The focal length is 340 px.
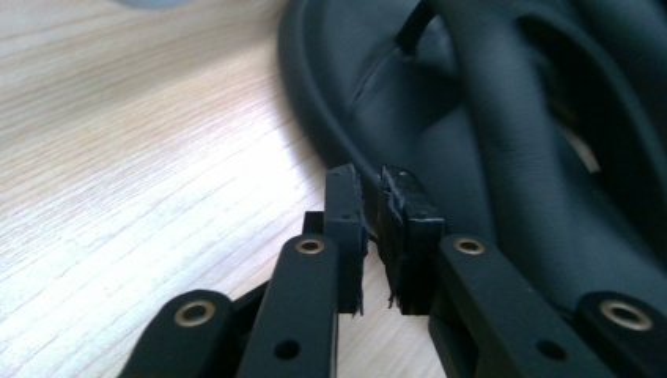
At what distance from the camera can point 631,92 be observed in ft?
0.48

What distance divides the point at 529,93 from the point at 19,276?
18.4 centimetres

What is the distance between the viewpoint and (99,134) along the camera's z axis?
132mm

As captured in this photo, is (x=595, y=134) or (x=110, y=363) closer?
(x=110, y=363)

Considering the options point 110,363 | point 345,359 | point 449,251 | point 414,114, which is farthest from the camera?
point 414,114

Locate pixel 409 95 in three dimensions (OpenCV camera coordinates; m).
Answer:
(0.036, -0.044, 0.161)

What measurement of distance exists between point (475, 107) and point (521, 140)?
0.066 feet

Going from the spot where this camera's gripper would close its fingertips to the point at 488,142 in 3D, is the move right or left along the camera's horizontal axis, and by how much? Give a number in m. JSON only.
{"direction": "right", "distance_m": 0.047}

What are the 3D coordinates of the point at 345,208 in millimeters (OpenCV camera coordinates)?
(3, 5, 82)

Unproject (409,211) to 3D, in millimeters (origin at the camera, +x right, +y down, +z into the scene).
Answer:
(18, 5, 80)

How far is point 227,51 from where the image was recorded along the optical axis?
0.525ft

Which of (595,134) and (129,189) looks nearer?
(129,189)

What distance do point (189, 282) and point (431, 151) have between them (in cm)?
11.2

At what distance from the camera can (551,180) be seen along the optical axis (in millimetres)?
117

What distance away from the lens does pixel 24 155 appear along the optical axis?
0.402ft

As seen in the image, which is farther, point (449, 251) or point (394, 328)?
point (394, 328)

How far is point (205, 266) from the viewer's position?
0.13 m

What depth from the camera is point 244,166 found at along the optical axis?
0.473ft

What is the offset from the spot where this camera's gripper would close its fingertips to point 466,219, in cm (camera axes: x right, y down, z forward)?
(3.9, 0.9, 1.5)

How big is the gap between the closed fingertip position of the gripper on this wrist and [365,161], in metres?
0.03

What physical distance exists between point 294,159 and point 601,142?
145 mm

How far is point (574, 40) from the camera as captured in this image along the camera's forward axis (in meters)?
0.14

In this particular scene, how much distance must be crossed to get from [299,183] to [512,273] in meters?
0.10

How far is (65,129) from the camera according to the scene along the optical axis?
12.9cm

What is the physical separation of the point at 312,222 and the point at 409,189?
2.7 cm

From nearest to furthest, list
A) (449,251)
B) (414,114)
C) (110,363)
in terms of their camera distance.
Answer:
(449,251)
(110,363)
(414,114)

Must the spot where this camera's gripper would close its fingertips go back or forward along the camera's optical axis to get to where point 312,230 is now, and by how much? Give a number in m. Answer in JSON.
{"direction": "back", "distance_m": 0.024}
